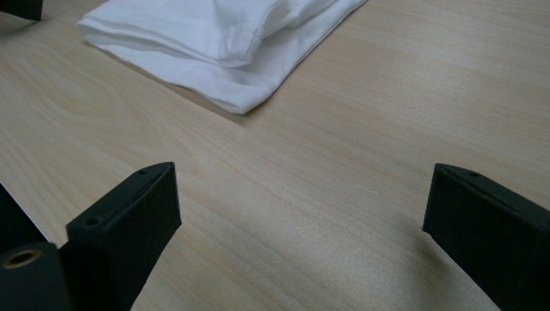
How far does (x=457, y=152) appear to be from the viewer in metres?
0.12

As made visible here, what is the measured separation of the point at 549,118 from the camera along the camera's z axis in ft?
0.43

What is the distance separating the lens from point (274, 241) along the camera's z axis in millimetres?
111

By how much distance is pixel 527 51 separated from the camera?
6.15 inches

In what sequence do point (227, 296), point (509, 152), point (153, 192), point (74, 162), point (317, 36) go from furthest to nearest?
point (317, 36)
point (74, 162)
point (509, 152)
point (227, 296)
point (153, 192)

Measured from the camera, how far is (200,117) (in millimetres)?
155

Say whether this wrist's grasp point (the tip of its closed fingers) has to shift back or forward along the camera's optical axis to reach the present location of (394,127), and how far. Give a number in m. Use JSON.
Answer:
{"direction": "forward", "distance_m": 0.024}

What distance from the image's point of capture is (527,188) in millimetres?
113

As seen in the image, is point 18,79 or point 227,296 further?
point 18,79

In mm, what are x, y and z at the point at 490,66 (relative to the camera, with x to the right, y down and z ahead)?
(119, -49, 152)

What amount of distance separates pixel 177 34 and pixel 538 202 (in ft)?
0.71

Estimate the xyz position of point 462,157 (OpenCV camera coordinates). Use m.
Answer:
(0.083, 0.000, 0.124)

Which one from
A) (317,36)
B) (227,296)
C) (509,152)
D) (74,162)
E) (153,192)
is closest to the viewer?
(153,192)

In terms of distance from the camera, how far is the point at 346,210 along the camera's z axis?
115 mm

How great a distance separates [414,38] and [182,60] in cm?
14.9

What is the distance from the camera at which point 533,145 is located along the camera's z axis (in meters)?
0.12

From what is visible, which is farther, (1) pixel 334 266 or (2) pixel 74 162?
(2) pixel 74 162

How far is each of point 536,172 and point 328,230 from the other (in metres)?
0.09

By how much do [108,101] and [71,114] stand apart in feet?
0.07

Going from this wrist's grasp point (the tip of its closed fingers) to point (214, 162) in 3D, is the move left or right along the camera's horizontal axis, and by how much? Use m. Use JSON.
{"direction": "left", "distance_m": 0.038}

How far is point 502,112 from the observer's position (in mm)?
135

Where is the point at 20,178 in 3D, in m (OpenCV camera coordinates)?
(-0.132, 0.011, 0.146)

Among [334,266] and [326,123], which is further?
[326,123]

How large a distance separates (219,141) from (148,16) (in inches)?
5.52

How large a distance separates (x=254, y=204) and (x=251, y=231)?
0.039 feet

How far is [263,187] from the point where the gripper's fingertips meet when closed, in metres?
0.02

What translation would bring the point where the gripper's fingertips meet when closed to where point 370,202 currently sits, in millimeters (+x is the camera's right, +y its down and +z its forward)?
(31, 11, 4)
